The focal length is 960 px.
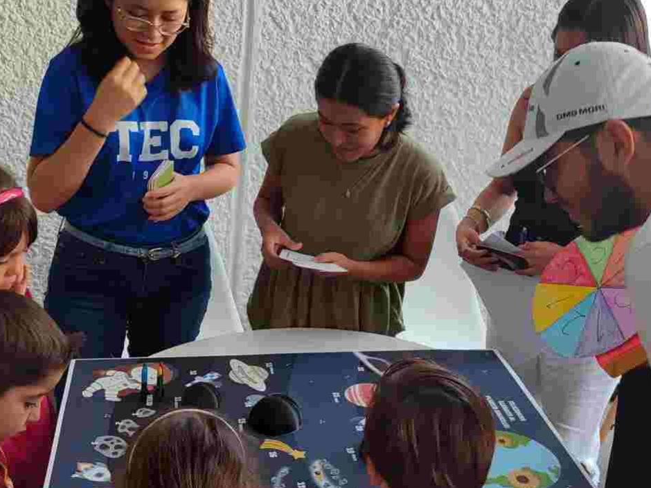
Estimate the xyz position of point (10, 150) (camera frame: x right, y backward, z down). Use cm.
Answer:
(-102, -316, -30)

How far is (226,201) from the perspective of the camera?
11.0 feet

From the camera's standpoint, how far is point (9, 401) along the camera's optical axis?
1.46 metres

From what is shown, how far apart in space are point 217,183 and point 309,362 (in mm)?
530

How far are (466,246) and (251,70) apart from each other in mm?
1240

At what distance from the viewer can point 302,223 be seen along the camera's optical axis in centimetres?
238

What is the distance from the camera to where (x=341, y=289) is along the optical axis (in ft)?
7.83

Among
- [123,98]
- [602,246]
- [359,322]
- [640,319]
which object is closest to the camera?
[640,319]

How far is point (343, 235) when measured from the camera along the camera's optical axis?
2338 millimetres

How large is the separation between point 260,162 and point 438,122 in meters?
0.68

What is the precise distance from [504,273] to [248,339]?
24.9 inches

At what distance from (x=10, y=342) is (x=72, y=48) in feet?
3.04

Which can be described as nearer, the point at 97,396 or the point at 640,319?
the point at 640,319

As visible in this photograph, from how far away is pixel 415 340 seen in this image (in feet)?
9.47

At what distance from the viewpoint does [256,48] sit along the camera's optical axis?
3277 millimetres

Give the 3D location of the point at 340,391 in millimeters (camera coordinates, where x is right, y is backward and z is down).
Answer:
(29, -1836, 284)

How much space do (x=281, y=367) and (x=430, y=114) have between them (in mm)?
1774

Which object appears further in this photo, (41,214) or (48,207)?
(41,214)

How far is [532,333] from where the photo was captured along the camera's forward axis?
228cm

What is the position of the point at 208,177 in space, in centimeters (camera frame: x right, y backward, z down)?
(-27, -225, -16)

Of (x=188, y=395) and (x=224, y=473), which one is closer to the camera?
(x=224, y=473)

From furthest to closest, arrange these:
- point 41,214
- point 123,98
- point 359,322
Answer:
1. point 41,214
2. point 359,322
3. point 123,98

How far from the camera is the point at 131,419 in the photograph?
168cm
